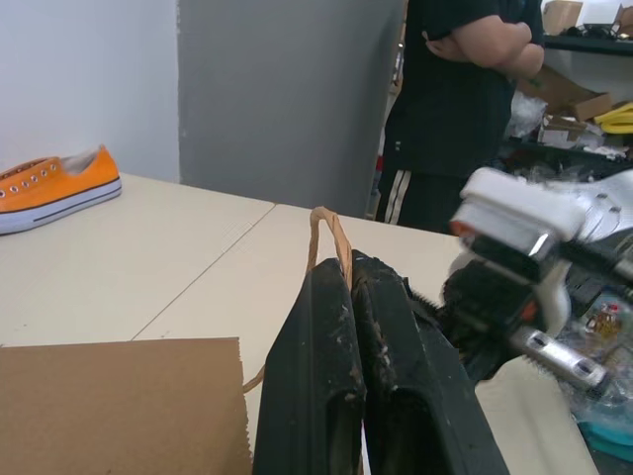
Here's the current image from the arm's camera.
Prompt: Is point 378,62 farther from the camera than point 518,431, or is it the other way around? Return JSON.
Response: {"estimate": "point 378,62"}

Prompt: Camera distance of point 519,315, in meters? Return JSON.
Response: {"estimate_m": 0.162}

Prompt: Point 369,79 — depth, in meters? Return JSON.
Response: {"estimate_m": 0.970}

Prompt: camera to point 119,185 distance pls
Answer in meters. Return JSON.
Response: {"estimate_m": 0.624}

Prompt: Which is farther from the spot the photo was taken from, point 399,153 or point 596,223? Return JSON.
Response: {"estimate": "point 399,153"}

